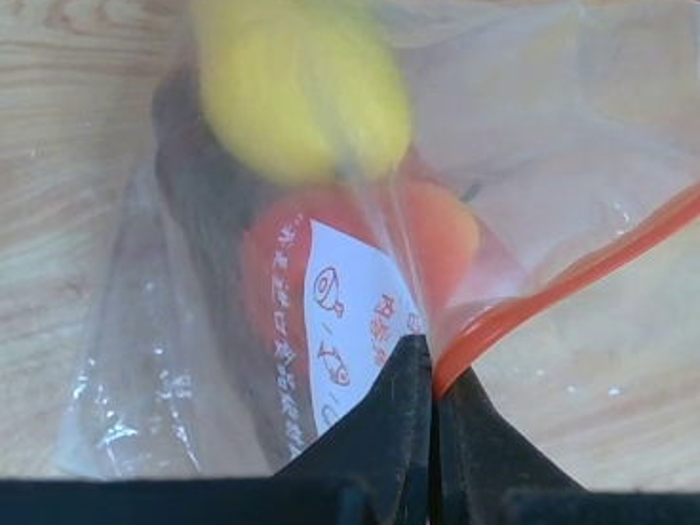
yellow fruit position in the image	(299, 69)
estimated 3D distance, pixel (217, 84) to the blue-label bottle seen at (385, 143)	no blue-label bottle in view
